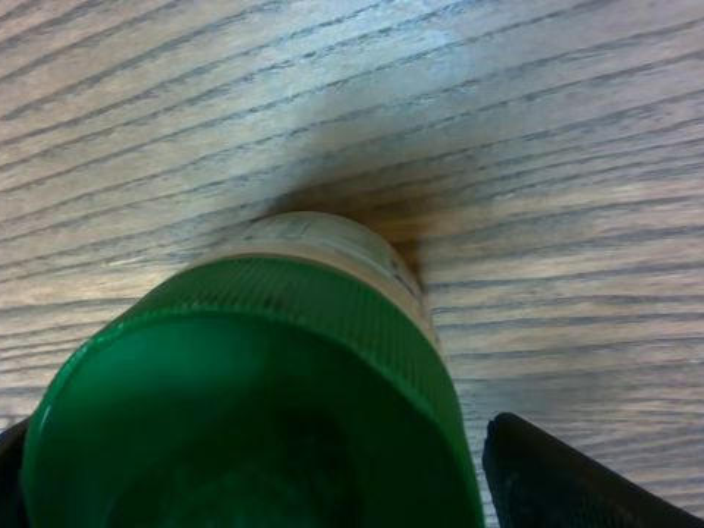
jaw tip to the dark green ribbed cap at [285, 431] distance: 1.3 inches
